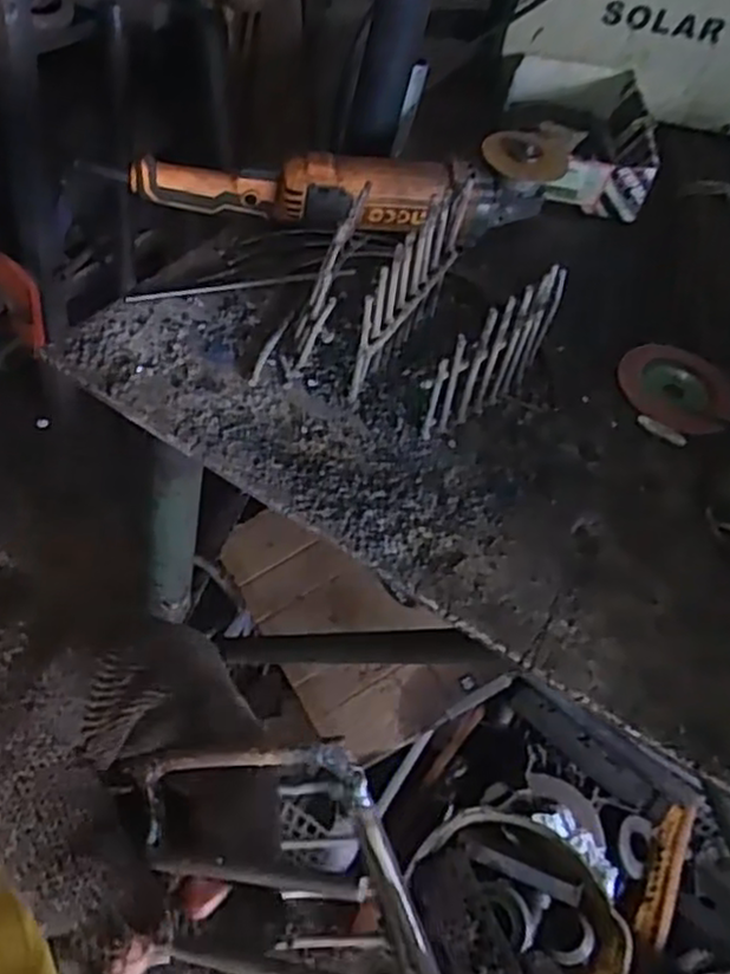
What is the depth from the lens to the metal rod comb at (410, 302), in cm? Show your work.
Edges: (472, 179), (349, 402)
Actual span across the line of sight ≈ 19.0 cm
Apparent span = sqrt((472 - 349)^2 + (402 - 179)^2) = 255 px
Focal length ≈ 810 px
Depth = focal length * actual span / apparent span = 810 * 19.0 / 255 = 60.4 cm
